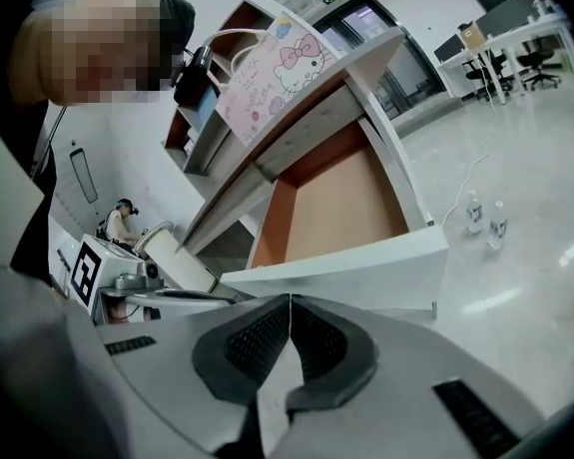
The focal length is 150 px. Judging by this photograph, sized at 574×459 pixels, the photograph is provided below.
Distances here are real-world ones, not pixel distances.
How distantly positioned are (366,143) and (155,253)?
163.0 cm

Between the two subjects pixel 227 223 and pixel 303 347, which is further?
pixel 227 223

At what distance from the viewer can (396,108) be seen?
1869 millimetres

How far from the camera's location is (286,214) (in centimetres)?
26.9

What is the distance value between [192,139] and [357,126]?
2.691ft

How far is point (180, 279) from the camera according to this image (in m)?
1.226

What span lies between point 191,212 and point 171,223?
0.404 meters

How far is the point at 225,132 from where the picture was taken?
65.2cm

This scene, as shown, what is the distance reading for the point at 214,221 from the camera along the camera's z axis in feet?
1.418

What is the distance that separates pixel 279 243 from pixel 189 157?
0.798 meters

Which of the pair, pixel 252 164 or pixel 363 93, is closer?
pixel 363 93

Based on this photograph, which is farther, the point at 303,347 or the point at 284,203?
the point at 284,203

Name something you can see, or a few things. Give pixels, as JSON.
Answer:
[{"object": "panel", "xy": [355, 265]}]

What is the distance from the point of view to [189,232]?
0.485 m

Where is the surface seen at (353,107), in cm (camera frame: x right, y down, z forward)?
(9.5, -17.6, 16.7)

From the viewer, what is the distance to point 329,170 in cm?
26.1

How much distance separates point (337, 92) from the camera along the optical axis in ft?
0.512

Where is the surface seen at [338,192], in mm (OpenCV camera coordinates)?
(81, -59, 223)
